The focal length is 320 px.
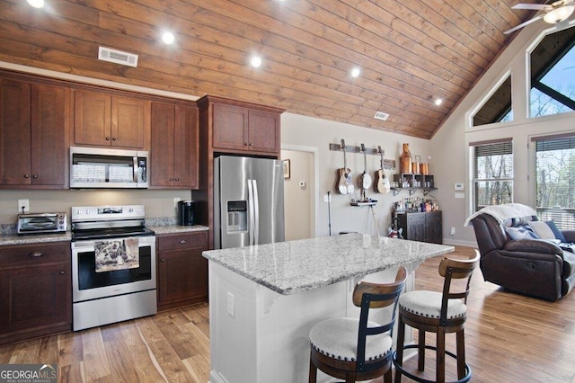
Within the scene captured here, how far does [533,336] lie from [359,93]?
13.4ft

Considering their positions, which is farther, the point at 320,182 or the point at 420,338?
the point at 320,182

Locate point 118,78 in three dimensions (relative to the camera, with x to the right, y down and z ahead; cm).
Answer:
(-194, -129, 363)

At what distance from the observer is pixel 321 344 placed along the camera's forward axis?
5.05ft

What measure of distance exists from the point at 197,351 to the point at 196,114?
2653mm

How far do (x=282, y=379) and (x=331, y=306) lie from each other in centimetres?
51

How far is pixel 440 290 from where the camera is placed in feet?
13.5

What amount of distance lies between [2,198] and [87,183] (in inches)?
29.9

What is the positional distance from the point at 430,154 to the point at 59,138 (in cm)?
751

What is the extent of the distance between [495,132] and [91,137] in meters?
7.28

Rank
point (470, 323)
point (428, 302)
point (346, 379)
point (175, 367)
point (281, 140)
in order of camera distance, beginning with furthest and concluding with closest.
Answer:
point (281, 140)
point (470, 323)
point (175, 367)
point (428, 302)
point (346, 379)

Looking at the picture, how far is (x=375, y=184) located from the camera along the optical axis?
6566 mm

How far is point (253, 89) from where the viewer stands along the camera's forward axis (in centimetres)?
449

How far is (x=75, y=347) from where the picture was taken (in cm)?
268

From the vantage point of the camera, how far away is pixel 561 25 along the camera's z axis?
13.3ft

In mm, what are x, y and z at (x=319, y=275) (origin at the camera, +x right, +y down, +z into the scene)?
(157, 412, 1558)

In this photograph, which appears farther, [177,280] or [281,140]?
[281,140]

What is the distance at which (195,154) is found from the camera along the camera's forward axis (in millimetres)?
3902

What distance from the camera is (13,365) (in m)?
2.35

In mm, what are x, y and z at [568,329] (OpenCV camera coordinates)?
(2613, 1283, 2953)

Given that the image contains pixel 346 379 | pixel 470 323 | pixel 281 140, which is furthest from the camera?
pixel 281 140

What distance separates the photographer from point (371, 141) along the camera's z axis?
257 inches

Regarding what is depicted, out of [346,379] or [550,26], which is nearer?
[346,379]
